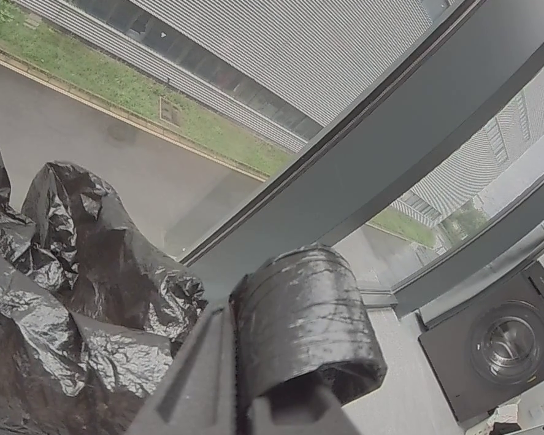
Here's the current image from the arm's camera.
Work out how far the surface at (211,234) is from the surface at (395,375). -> around 48.5 inches
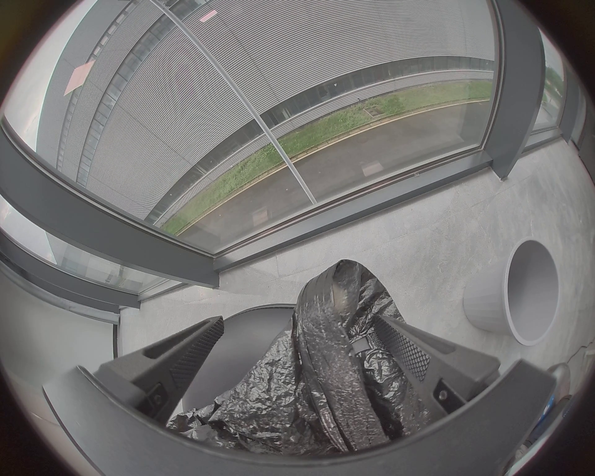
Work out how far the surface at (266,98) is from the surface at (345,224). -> around 18.4 inches
